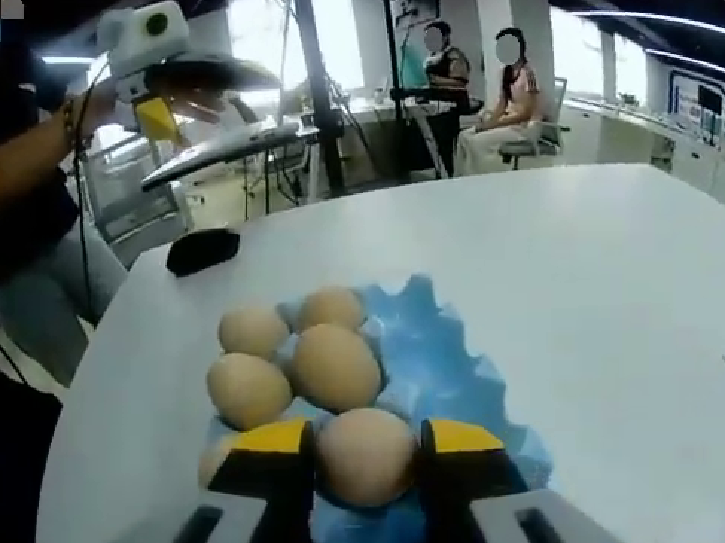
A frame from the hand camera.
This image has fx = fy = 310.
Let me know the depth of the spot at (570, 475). roughly 0.11 meters
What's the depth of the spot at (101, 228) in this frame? roughly 1.28 meters
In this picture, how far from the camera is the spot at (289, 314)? roughly 0.20 meters
